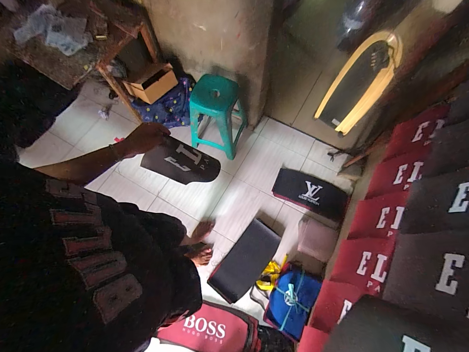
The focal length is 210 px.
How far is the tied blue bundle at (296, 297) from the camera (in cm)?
120.2
